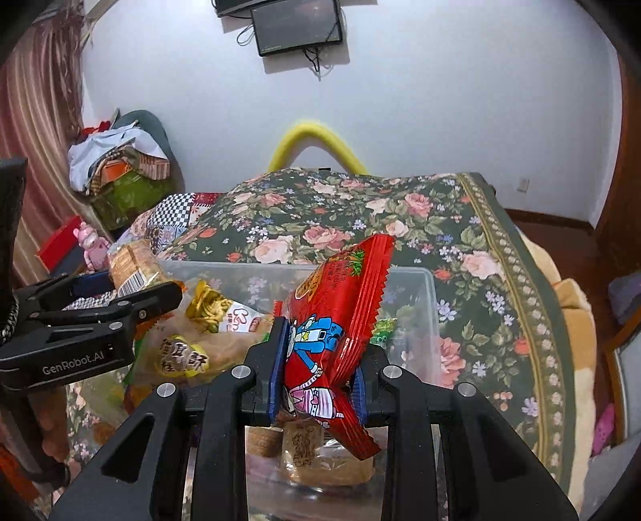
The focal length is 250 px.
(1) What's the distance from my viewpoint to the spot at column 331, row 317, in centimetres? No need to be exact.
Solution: Approximately 9 cm
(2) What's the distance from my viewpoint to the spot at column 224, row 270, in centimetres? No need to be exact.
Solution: Approximately 19 cm
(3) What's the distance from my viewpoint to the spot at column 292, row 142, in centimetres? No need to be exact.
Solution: Approximately 117 cm
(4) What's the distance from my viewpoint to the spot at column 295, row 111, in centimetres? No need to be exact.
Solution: Approximately 107 cm
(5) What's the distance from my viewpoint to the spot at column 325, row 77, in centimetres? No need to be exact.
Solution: Approximately 92 cm
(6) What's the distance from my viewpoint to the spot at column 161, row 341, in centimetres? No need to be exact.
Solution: Approximately 14 cm
